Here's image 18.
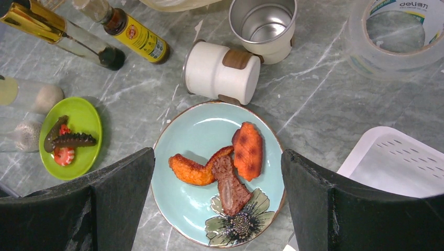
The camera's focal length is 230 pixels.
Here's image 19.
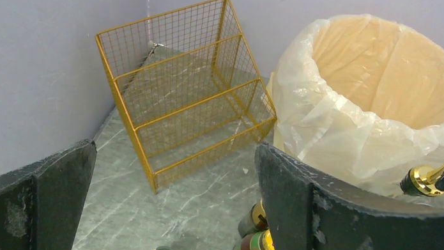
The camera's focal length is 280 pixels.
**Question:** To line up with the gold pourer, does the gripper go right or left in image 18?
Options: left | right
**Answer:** left

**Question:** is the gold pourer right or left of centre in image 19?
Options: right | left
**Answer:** right

